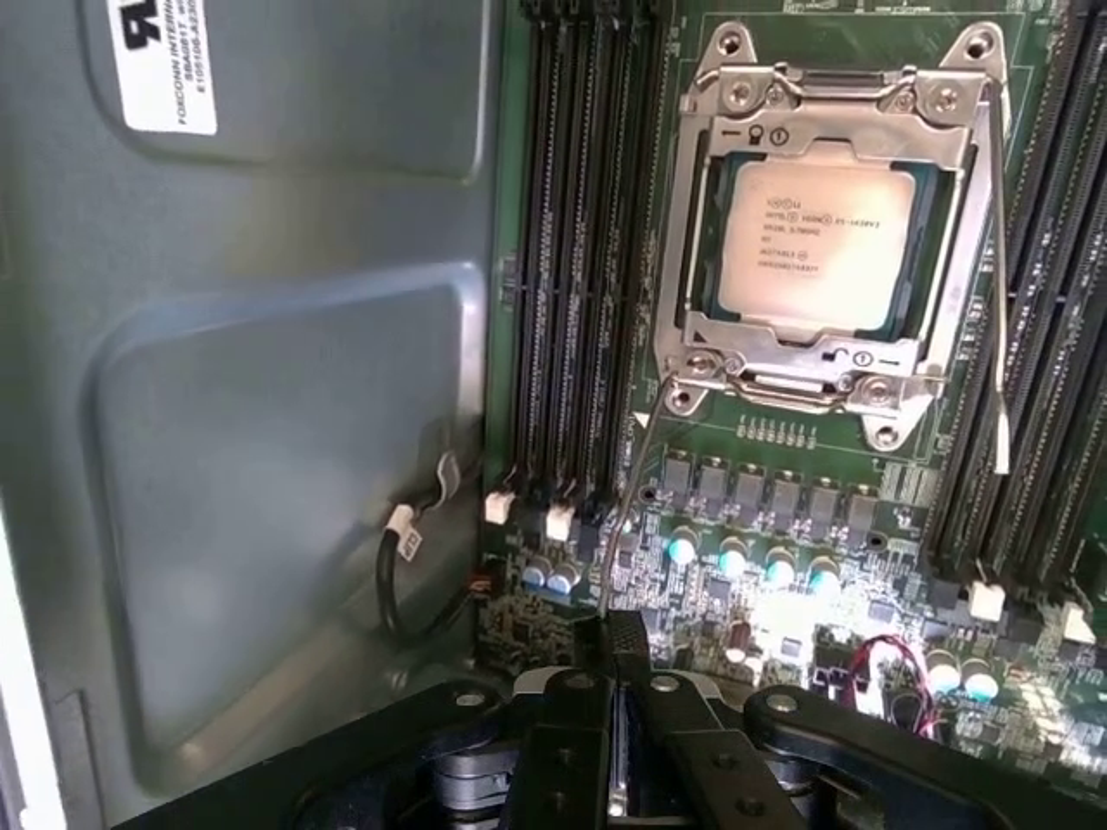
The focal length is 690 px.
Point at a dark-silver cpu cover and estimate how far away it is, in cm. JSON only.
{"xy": [813, 339], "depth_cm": 17.7}
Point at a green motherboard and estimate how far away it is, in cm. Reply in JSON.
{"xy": [692, 453], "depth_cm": 20.3}
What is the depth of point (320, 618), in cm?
16.6
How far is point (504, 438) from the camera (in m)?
0.22
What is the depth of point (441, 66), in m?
0.17
